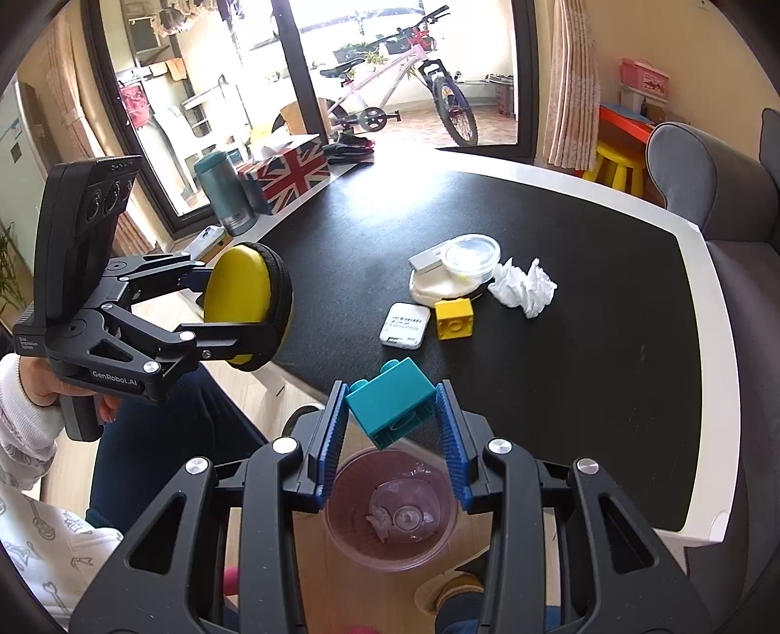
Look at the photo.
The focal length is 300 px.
| gripper opening for the teal toy brick seen at <390, 407> | 3.1cm |
| the crumpled tissue seen at <524, 288>–the yellow brick seen at <454, 318> distance | 6.9cm |
| the white packet width estimate | 4.0cm |
| the green bottle seen at <224, 193> → the white packet seen at <405, 326> length | 39.4cm |
| larger camera distance the pink bin or the Union Jack box | the Union Jack box |
